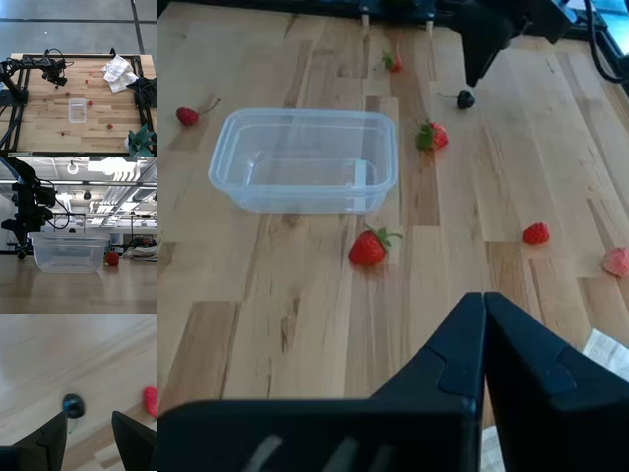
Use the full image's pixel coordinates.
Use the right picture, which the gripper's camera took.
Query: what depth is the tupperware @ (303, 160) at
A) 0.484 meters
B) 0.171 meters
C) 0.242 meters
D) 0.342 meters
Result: A) 0.484 meters
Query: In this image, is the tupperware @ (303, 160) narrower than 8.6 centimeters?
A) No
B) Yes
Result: A) No
